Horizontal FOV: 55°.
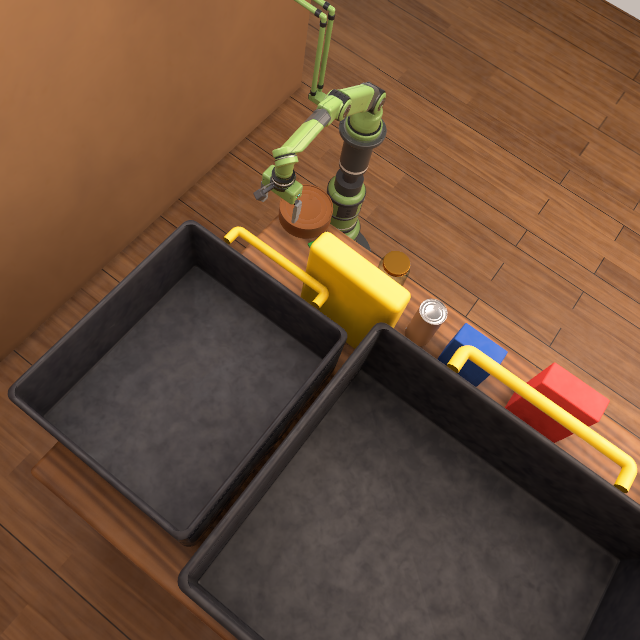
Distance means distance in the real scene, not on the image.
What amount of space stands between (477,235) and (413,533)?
187.4cm

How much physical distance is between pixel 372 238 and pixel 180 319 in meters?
1.444

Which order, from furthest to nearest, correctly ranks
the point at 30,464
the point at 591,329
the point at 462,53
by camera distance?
the point at 462,53, the point at 591,329, the point at 30,464

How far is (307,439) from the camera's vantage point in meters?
1.772

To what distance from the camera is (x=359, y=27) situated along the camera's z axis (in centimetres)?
368.0

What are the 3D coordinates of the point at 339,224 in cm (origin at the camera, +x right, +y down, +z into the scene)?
(8.2, -40.3, 257.7)

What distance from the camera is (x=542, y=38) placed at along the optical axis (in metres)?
3.832

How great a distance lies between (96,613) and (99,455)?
0.944m

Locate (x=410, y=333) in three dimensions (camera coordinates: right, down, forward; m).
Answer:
(0.285, 0.042, 1.921)

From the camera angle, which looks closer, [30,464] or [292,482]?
[292,482]

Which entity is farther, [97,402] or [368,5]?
[368,5]

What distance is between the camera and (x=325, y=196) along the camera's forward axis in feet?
6.846

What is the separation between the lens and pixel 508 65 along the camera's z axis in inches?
145.62

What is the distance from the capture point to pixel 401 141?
335.9 centimetres

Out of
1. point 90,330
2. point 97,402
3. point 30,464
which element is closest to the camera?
point 90,330

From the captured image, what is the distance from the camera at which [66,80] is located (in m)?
1.941

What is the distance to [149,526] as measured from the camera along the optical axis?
5.409ft

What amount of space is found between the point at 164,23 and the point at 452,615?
6.945 feet

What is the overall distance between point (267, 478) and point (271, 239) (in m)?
0.885

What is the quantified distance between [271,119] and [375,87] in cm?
148.3

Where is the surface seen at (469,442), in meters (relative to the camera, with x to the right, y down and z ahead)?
(0.437, 0.358, 1.787)

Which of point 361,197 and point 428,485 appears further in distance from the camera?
point 361,197

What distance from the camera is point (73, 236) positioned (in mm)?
2490
